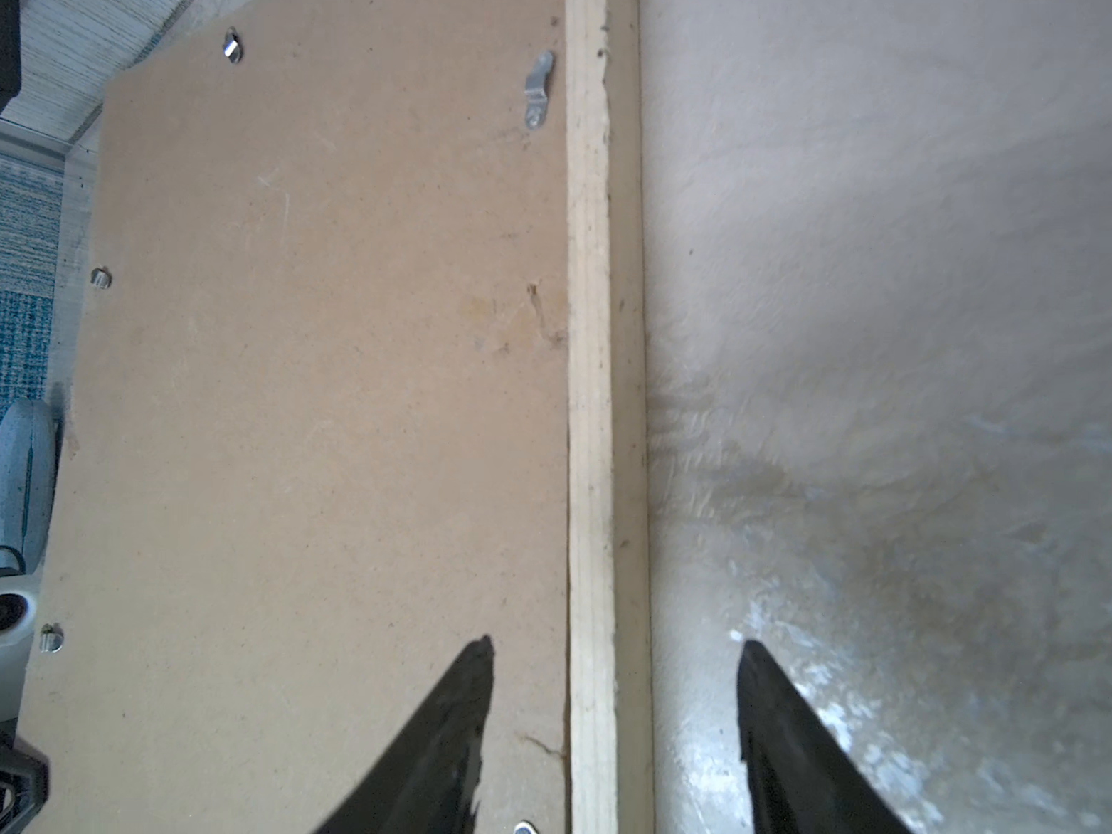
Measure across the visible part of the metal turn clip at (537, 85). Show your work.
Real span ≈ 2.4 cm
Opposite edges: (531, 128), (543, 52)
Span in the image = √((543 − 531)² + (128 − 52)²) = 77 px
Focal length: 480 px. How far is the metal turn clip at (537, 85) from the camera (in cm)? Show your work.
Distance = focal length × real span / span in the image = 480 × 2.4 / 77 = 15.0 cm
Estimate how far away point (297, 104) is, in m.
0.225
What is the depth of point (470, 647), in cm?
9.0
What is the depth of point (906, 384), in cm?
11.0
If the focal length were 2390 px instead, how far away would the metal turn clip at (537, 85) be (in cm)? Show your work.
Distance = focal length × real span / span in the image = 2390 × 2.4 / 77 = 74.5 cm
